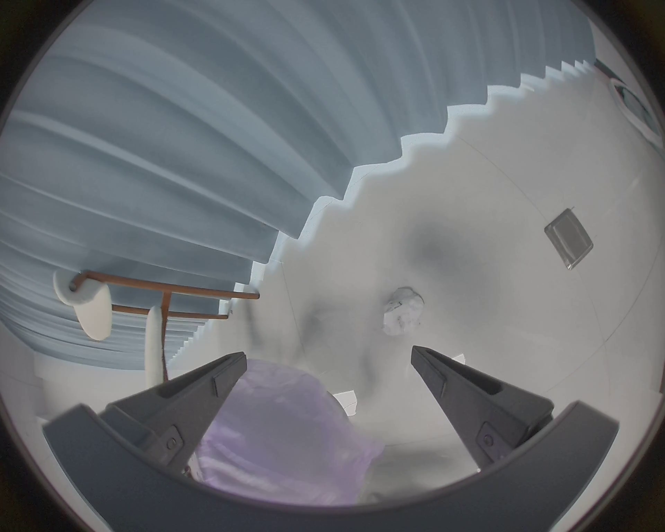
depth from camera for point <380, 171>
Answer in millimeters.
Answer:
532 millimetres
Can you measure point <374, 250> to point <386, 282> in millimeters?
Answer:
97 millimetres
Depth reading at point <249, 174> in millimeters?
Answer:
437 millimetres
